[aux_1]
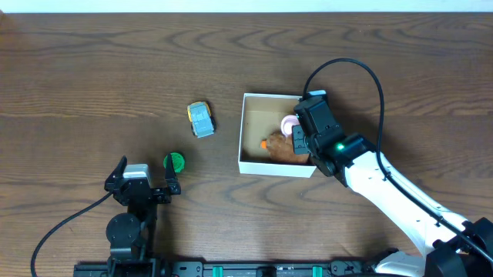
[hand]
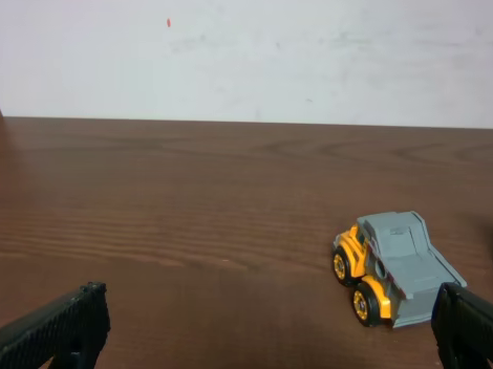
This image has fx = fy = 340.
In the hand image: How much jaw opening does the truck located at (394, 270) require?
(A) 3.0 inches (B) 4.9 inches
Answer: A
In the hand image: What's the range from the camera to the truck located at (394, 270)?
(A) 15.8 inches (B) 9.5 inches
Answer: B
